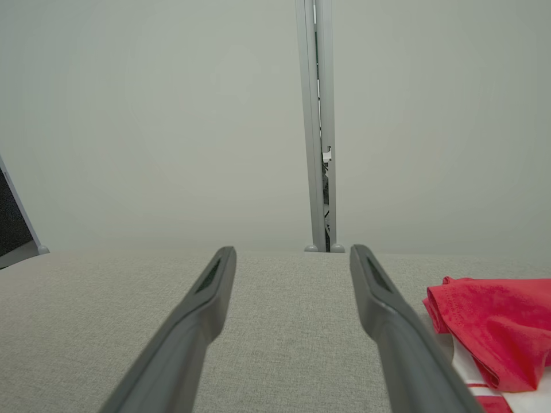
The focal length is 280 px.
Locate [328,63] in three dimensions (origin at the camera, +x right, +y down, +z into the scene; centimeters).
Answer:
(11.7, -31.4, 61.7)

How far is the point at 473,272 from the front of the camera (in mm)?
376

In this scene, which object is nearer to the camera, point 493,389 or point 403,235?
point 493,389

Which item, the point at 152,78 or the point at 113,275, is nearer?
the point at 113,275

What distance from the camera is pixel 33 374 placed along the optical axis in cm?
28.9

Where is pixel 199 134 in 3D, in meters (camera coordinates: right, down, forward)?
(-0.193, -0.183, 0.731)

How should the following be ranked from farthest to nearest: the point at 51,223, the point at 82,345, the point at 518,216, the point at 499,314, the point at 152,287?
the point at 51,223 > the point at 518,216 > the point at 152,287 > the point at 82,345 > the point at 499,314

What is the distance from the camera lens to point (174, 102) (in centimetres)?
71.6

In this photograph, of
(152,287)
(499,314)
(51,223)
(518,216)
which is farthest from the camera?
(51,223)

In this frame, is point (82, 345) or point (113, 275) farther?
point (113, 275)

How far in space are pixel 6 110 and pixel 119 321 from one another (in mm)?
856

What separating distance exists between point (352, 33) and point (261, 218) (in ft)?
1.585

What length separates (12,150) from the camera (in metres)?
0.865

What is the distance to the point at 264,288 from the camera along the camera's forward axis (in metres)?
0.381

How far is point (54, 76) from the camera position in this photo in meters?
0.754

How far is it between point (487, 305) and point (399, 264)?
175mm

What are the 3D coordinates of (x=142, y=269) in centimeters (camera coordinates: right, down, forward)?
(-22.5, 10.6, 48.9)

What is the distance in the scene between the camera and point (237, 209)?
78.1 cm

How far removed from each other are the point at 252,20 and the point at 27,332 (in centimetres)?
67.6

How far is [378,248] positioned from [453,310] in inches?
19.55

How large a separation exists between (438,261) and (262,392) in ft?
1.060

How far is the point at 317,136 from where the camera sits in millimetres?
675

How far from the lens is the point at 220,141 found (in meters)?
0.726
